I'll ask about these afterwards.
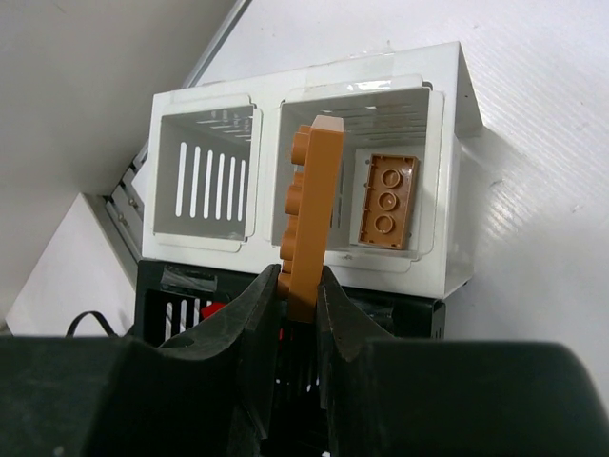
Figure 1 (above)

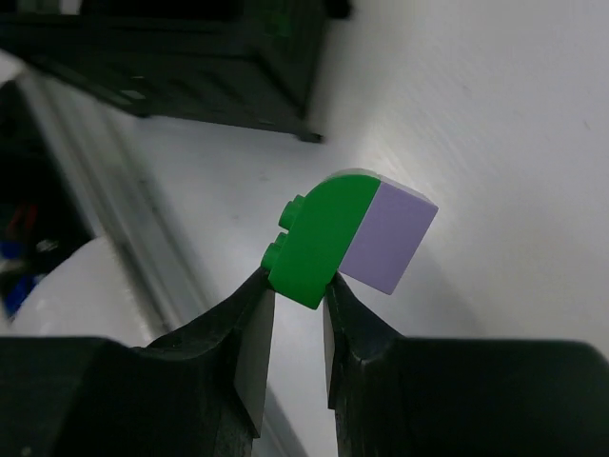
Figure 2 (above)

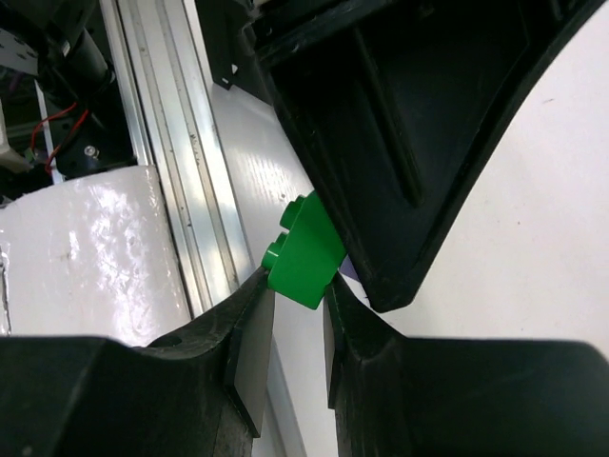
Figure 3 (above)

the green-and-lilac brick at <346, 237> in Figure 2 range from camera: 11.7cm
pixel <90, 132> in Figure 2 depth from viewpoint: 36.9cm
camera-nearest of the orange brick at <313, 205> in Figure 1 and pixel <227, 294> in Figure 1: The orange brick at <313, 205> in Figure 1
